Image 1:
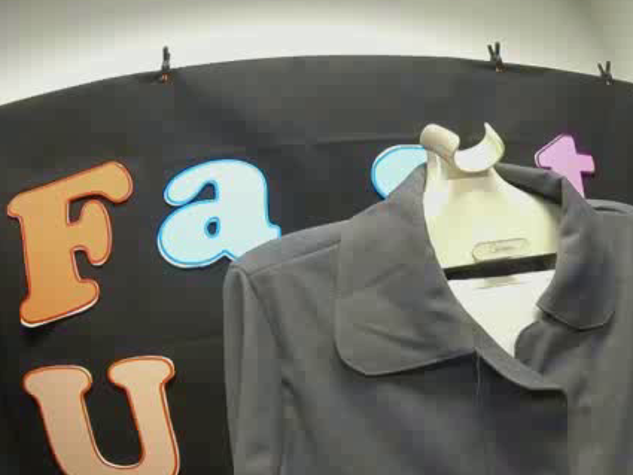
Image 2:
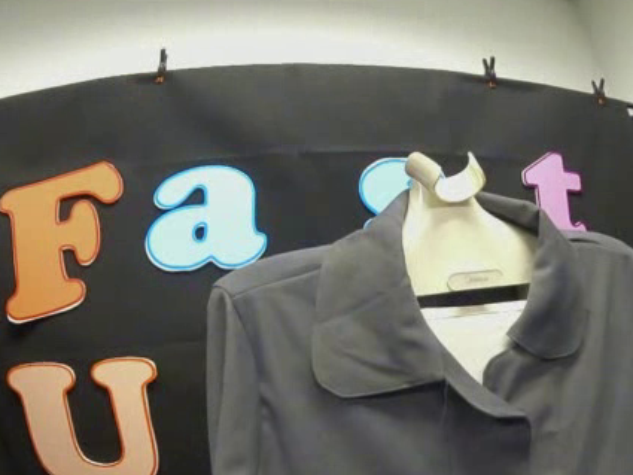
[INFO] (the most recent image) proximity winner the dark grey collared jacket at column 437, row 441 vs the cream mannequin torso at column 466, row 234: dark grey collared jacket
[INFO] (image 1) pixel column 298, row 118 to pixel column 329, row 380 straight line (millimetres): 846
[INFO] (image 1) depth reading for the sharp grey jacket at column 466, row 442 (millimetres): 284
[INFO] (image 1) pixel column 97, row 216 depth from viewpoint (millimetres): 936
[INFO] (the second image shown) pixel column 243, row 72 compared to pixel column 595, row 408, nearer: pixel column 595, row 408
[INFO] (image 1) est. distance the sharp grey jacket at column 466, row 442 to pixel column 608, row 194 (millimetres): 1065
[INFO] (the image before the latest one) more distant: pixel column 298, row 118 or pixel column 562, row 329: pixel column 298, row 118
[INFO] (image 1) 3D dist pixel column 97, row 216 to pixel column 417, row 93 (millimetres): 787
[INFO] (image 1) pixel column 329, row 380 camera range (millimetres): 317
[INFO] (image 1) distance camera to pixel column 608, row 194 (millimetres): 1075
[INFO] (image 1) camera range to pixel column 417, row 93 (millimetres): 1106
